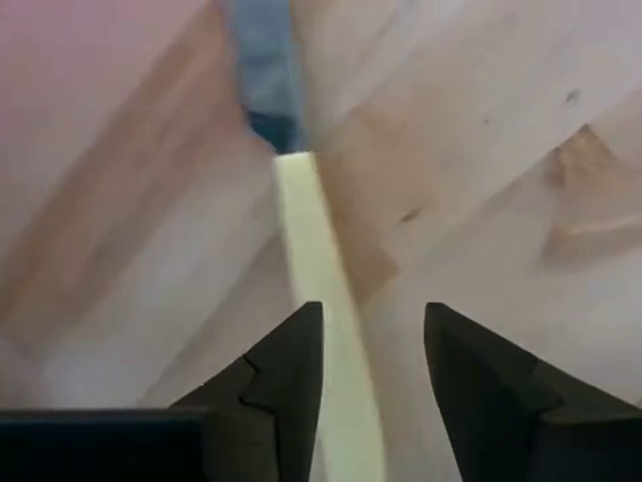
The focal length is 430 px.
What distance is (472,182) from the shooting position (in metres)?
0.118

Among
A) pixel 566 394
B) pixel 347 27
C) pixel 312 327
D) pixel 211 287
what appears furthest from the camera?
pixel 211 287

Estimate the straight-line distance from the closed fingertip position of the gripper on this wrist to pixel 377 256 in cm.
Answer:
2.5

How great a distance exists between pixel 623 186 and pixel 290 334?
97 mm

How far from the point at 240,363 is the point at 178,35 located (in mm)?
93

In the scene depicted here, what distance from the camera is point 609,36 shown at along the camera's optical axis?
103mm

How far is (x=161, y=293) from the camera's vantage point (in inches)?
5.64

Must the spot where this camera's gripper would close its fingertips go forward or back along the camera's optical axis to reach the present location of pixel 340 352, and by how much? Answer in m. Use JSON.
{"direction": "forward", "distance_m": 0.021}

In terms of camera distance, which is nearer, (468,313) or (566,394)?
(566,394)

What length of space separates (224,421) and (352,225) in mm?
92

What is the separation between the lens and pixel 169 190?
0.133 m

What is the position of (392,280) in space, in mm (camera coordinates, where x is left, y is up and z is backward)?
(-22, -12, -130)

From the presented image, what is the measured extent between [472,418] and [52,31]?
0.145m

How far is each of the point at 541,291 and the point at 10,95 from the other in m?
0.168

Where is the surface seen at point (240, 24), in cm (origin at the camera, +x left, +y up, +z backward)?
(2.1, 5.7, -11.5)

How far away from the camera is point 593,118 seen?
0.109 metres

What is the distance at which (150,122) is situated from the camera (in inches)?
5.01

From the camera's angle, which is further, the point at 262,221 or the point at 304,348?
the point at 262,221

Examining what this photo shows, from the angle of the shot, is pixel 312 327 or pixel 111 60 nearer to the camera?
pixel 312 327

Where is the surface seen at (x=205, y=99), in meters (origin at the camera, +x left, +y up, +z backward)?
(0.032, 0.040, -0.123)

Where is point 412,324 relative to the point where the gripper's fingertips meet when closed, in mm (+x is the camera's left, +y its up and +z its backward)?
(-15, -6, -24)

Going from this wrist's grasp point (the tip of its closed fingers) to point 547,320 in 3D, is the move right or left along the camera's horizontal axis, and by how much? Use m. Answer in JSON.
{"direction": "right", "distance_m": 0.054}

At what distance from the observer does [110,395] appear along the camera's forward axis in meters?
0.159

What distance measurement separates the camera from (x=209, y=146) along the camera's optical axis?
0.127 meters

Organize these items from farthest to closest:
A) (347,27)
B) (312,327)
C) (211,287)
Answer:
1. (211,287)
2. (347,27)
3. (312,327)

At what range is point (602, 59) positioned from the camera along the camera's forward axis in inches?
4.13

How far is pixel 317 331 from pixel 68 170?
0.323 ft
